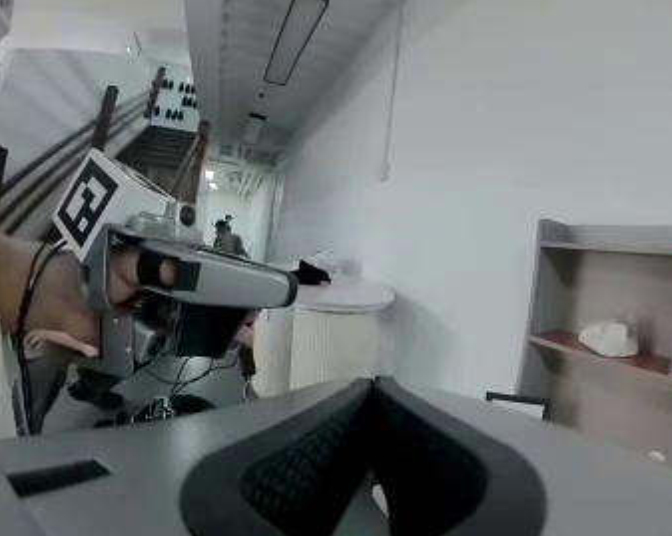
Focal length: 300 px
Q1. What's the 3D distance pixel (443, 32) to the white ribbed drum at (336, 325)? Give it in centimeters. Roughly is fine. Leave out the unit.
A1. 138

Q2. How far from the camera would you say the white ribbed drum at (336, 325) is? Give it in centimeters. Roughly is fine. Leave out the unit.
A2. 105

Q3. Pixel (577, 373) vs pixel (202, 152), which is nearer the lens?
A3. pixel (577, 373)

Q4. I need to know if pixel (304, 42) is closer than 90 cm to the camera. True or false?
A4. false

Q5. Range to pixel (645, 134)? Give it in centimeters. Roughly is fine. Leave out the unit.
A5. 41

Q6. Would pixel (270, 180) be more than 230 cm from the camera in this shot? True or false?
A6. true

